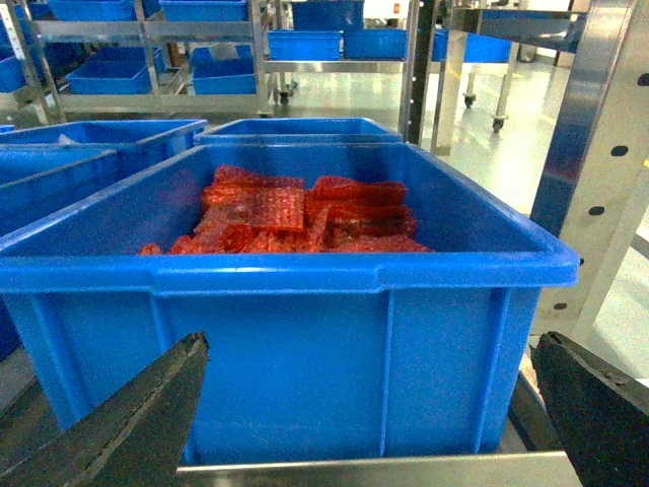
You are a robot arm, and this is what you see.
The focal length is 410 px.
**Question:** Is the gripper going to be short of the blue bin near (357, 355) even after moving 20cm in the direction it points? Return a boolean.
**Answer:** False

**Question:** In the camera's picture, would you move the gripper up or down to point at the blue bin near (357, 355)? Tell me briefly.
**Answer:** Move down in the image.

